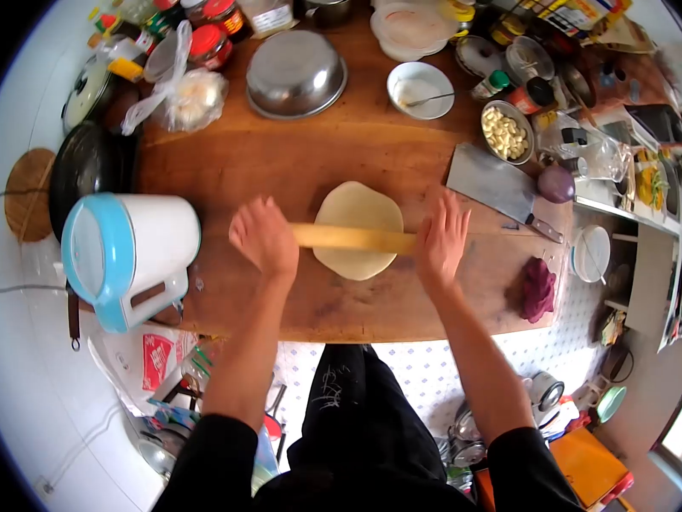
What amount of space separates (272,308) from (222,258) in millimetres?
227

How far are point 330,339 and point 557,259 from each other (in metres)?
0.59

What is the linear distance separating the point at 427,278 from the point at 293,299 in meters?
0.26

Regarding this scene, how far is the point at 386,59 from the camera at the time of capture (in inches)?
17.01

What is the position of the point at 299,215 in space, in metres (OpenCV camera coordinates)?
(-0.078, -0.075, 0.483)

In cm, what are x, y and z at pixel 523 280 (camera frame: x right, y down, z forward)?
(42.2, 5.7, 50.3)

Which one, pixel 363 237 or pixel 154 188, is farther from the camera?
pixel 154 188

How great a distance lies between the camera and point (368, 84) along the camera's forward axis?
0.44 m

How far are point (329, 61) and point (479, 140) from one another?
34.2 centimetres

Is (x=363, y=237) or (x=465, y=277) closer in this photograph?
(x=363, y=237)

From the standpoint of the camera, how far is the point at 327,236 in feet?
1.42

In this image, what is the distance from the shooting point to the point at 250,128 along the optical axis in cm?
45.9

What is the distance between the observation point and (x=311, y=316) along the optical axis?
0.52 metres

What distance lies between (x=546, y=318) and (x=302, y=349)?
3.604ft

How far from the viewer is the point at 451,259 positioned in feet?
1.29

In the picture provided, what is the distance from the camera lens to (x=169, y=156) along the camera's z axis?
467 mm

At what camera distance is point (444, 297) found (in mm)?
363

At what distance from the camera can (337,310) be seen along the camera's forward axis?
511 mm

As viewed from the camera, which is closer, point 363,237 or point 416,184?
point 363,237

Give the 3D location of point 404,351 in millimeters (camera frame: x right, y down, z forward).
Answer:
(323, 496, 1265)

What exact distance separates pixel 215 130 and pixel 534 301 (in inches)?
30.96
